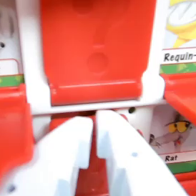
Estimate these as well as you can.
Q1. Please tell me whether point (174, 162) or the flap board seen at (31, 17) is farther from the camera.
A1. It's point (174, 162).

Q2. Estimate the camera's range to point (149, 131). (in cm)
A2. Roughly 8.3 centimetres from the viewpoint.

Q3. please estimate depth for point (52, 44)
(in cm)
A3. Its depth is about 6.1 centimetres.

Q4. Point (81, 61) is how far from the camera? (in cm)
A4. Estimated at 6.4 centimetres.

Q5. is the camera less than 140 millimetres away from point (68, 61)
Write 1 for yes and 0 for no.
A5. 1

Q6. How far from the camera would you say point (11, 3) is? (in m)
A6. That's 0.061 metres.

